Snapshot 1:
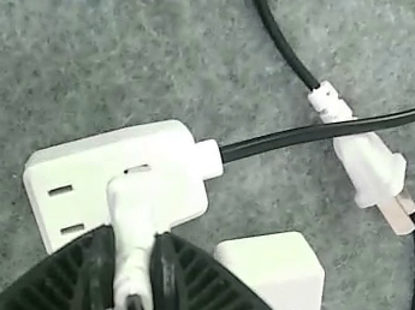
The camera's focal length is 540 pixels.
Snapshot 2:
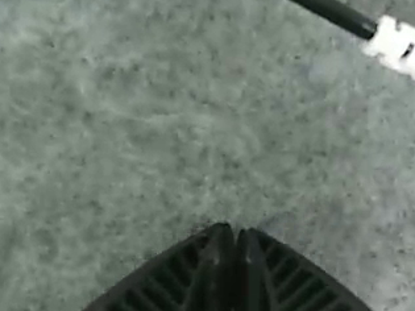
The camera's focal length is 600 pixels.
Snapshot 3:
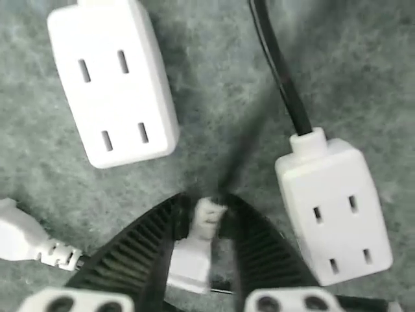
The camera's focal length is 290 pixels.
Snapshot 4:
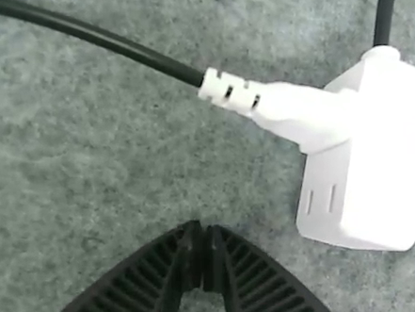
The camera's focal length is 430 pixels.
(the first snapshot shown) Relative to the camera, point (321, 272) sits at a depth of 6.8 inches.
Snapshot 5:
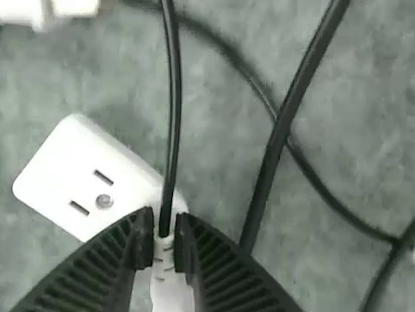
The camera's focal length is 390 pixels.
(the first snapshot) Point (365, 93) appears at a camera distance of 7.3 inches.
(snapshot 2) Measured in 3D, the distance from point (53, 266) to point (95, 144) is 1.0 inches.
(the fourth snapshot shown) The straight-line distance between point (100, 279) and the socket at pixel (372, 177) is 2.9 inches.
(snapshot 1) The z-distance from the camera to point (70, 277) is 4.2 inches.
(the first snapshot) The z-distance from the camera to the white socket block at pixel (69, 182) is 5.9 inches.
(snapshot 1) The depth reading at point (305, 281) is 6.7 inches.
